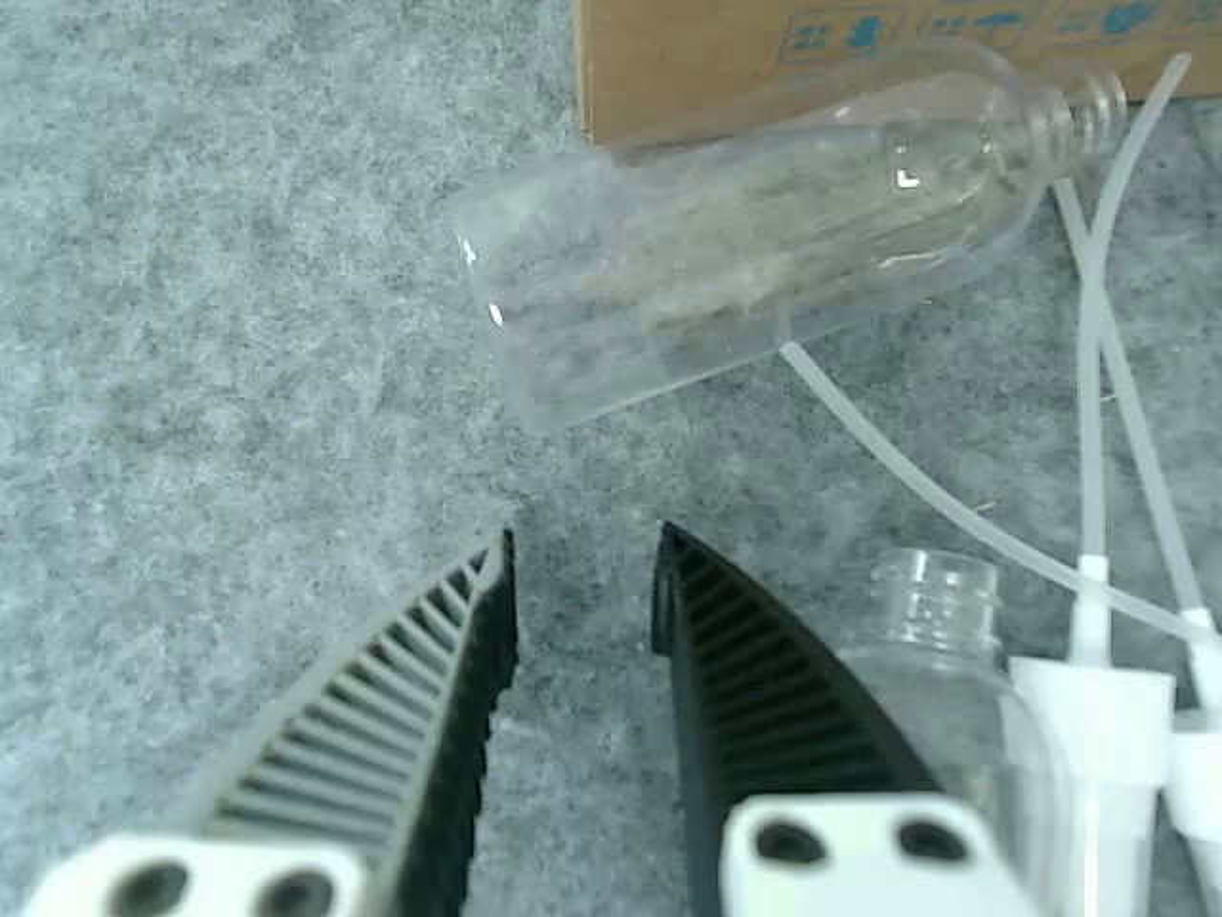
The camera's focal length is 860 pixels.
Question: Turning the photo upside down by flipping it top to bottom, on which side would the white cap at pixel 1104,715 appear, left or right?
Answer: Right

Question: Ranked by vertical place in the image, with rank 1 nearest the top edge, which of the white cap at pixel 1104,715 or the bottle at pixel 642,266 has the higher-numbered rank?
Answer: The white cap

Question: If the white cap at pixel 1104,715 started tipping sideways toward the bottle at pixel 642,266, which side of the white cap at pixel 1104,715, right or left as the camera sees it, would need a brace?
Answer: Left

